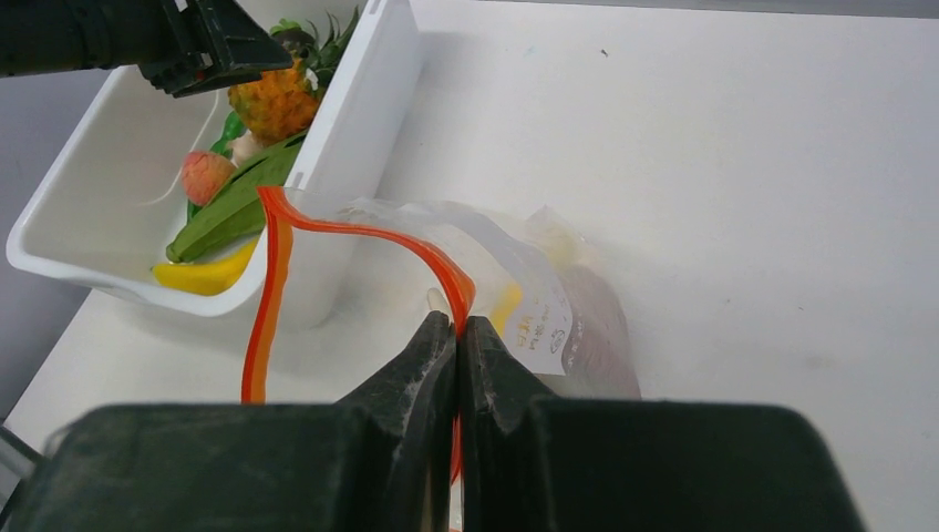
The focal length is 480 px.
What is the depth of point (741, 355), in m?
0.370
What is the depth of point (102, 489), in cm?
3.1
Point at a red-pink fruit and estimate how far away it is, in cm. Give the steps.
Position in the image: (206, 166)
Endpoints: (186, 193), (217, 154)
Span in pixels = sqrt((217 - 186)^2 + (193 - 154)^2) = 50 px
Physical span: about 5.7 cm
Distance = focal length * physical span / span in pixels = 480 * 5.7 / 50 = 54.7 cm
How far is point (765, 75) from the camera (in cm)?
45.7
